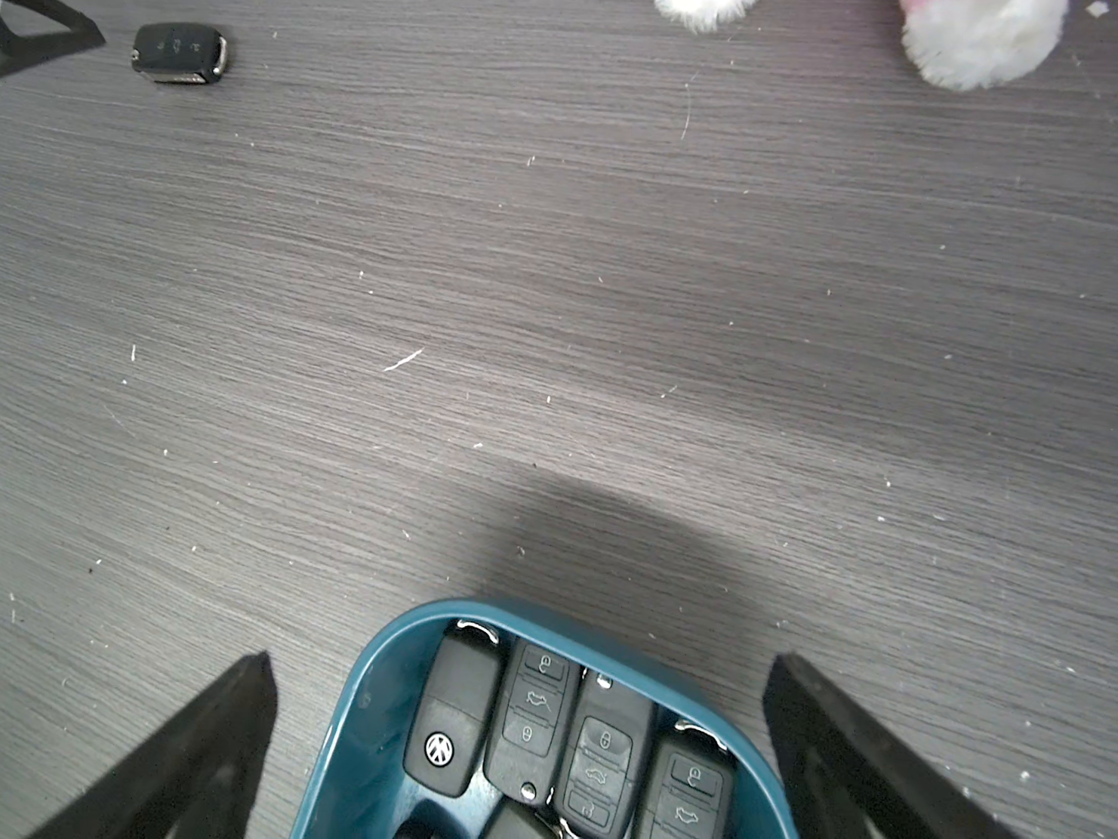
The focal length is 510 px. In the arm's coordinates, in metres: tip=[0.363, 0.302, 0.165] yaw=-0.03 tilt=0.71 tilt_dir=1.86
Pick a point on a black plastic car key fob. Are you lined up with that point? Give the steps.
Black plastic car key fob: at (539, 686)
Where the gripper would land if it went straight down: (621, 573)
Offset right in the image ≈ -0.033 m
Offset up in the image ≈ -0.040 m
Image right, in the arm's axes = (cos(yaw), sin(yaw)) = (cos(-0.03), sin(-0.03)) = (1.000, -0.030)
Image up, in the arm's axes = (-sin(yaw), cos(yaw)) = (0.030, 1.000)
Move = offset right × image right + offset up × image up = -0.033 × (1.000, -0.030) + (-0.040) × (0.030, 1.000) = (-0.034, -0.039) m
Target = tip + move = (0.363, 0.302) + (-0.034, -0.039) = (0.329, 0.263) m
Length of the move = √((-0.034)² + (-0.039)²) = 0.052 m
Lined up (within 0.02 m)? 0.052 ≥ 0.02, so no
